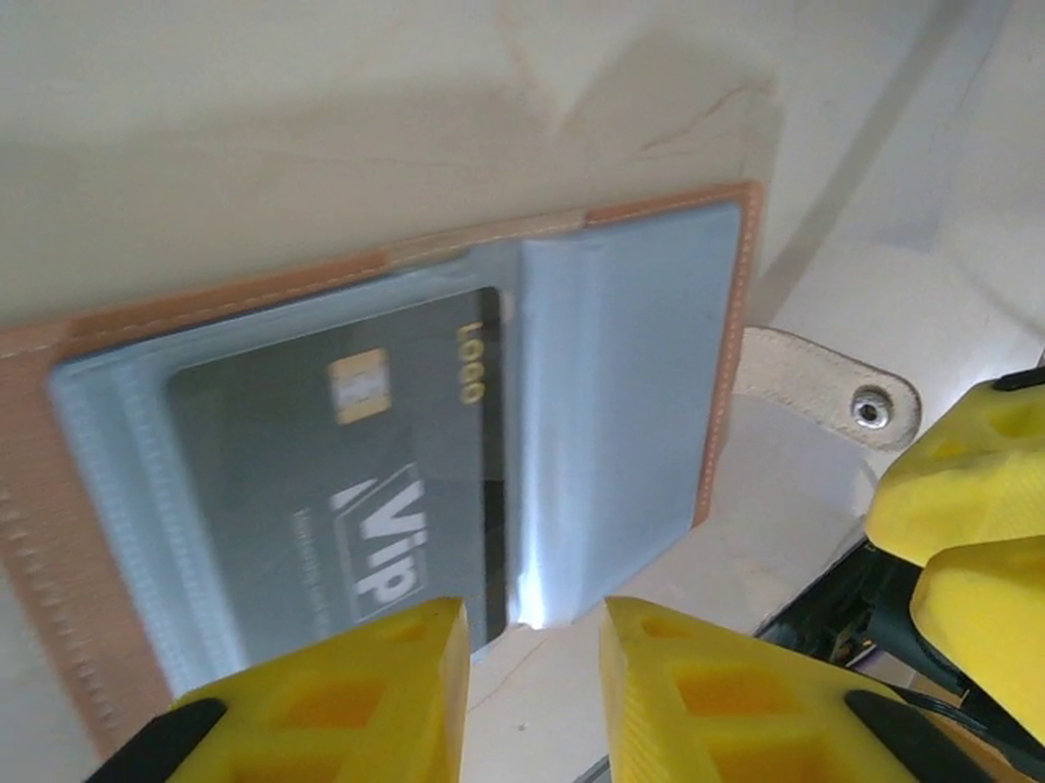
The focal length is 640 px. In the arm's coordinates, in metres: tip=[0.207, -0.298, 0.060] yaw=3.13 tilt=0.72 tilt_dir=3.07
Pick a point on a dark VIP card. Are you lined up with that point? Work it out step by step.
Dark VIP card: at (343, 449)
Where the gripper would land, going straight down: (417, 525)
Gap right in the picture ~ -0.011 m
Gap up in the picture ~ 0.020 m
Picture right, in the arm's axes = (cos(yaw), sin(yaw)) = (cos(3.13), sin(3.13)) = (-1.000, 0.012)
Picture up, in the arm's axes = (-sin(yaw), cos(yaw)) = (-0.012, -1.000)
Move = gap right * picture right + gap up * picture up = -0.011 * (-1.000, 0.012) + 0.020 * (-0.012, -1.000) = (0.011, -0.020) m
Target = tip + move = (0.207, -0.298) + (0.011, -0.020) = (0.218, -0.318) m
Length of the move = sqrt(0.011**2 + (-0.020)**2) = 0.023 m
Lined up (within 0.02 m)? 0.023 >= 0.02, so no
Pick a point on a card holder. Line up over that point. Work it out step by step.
Card holder: at (604, 309)
Where the gripper would land, going straight down: (417, 525)
Gap right in the picture ~ 0.047 m
Gap up in the picture ~ 0.029 m
Picture right, in the arm's axes = (cos(yaw), sin(yaw)) = (cos(3.13), sin(3.13)) = (-1.000, 0.012)
Picture up, in the arm's axes = (-sin(yaw), cos(yaw)) = (-0.012, -1.000)
Move = gap right * picture right + gap up * picture up = 0.047 * (-1.000, 0.012) + 0.029 * (-0.012, -1.000) = (-0.047, -0.028) m
Target = tip + move = (0.207, -0.298) + (-0.047, -0.028) = (0.160, -0.326) m
Length of the move = sqrt((-0.047)**2 + (-0.028)**2) = 0.055 m
Lined up to begin with (within 0.02 m)? 0.055 >= 0.02, so no
